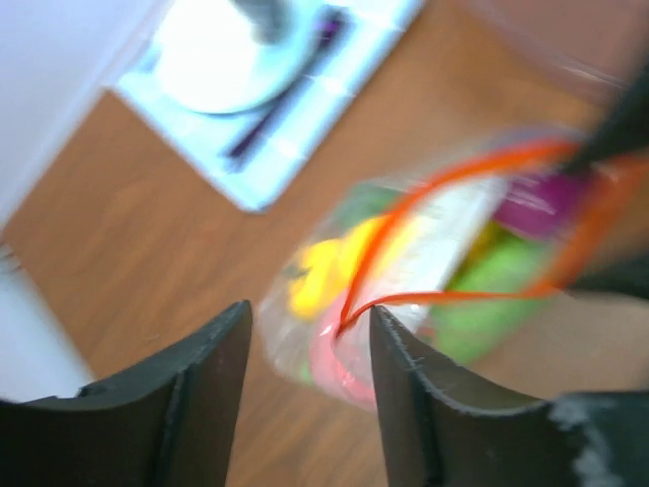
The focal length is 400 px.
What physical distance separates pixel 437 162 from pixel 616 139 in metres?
0.22

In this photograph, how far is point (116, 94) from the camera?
1.796 ft

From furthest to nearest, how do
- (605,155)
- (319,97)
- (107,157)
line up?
(107,157) → (319,97) → (605,155)

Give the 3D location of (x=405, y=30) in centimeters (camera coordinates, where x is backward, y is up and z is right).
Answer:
(-42.7, 23.5, 8.1)

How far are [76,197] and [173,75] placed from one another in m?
0.22

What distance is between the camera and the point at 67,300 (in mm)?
519

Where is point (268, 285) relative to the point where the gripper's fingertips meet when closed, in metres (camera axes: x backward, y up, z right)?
(-0.284, -0.018, -0.060)

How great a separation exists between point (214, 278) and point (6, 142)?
0.36 meters

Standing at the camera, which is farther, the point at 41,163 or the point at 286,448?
the point at 41,163

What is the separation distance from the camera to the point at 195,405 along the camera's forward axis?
84 millimetres

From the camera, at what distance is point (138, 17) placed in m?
0.55

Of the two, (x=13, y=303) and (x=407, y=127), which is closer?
(x=407, y=127)

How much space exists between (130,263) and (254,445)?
0.27 meters

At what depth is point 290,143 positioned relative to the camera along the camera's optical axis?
0.44m

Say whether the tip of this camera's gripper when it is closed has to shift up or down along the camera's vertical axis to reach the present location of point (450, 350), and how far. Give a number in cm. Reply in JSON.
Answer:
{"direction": "down", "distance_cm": 7.0}

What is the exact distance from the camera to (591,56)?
0.36 meters

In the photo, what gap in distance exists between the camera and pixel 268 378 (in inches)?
16.36

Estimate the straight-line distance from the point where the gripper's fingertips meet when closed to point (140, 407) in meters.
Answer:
0.09

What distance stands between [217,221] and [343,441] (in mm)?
276

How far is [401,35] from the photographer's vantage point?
0.43 m

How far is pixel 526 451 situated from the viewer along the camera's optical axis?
40mm

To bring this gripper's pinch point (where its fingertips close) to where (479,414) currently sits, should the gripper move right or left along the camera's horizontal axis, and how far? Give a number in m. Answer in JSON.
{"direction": "right", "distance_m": 0.025}

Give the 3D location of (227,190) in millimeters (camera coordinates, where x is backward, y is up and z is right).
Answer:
(-453, 65, -119)

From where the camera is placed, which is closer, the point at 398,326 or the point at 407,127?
the point at 398,326

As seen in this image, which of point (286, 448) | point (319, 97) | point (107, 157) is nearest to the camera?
point (286, 448)

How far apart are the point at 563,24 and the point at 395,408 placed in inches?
17.09

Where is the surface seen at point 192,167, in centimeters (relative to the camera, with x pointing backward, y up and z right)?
(-48.7, 9.8, -17.2)
